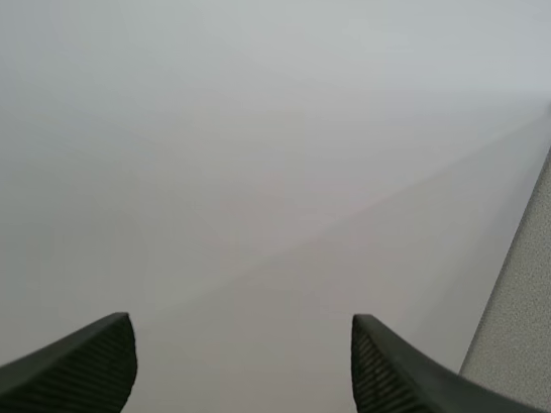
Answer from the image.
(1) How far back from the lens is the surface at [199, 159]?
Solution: 384 millimetres
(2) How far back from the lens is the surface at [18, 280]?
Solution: 370 millimetres
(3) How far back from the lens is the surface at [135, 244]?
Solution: 387 millimetres
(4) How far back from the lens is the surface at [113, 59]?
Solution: 350 millimetres
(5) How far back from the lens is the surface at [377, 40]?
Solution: 395 millimetres
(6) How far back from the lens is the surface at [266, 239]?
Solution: 416 millimetres
